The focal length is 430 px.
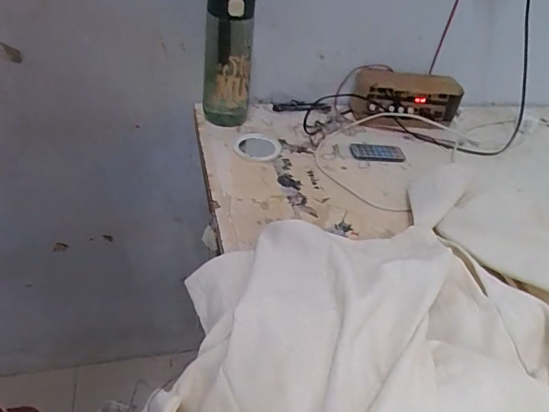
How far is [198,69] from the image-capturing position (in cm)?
68.5

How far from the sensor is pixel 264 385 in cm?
33.5

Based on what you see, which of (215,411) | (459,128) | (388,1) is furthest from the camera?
(459,128)

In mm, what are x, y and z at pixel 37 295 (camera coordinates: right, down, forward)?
(-534, 202, 956)

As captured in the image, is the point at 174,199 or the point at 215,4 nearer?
the point at 215,4

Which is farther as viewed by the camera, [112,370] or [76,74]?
[112,370]

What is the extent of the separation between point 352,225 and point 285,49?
432mm

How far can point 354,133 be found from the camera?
2.447 feet

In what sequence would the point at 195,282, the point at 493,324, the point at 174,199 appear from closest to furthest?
the point at 493,324
the point at 195,282
the point at 174,199

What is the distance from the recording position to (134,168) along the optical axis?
84.4 centimetres

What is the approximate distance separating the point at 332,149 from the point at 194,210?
0.34m

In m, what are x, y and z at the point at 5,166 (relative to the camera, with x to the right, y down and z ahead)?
(-0.486, -0.071, 0.767)

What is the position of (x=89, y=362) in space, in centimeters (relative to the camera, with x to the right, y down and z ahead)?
(-49.3, 41.8, 113.5)

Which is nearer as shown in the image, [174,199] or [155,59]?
[155,59]

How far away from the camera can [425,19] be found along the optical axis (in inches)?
29.17

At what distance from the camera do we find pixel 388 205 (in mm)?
592

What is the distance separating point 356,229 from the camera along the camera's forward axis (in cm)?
54.2

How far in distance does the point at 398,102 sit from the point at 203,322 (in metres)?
0.55

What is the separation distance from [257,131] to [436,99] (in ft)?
1.11

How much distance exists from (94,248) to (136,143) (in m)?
0.26

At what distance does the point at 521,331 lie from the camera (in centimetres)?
40.0

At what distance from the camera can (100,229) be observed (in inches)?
34.80

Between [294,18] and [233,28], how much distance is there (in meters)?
0.10
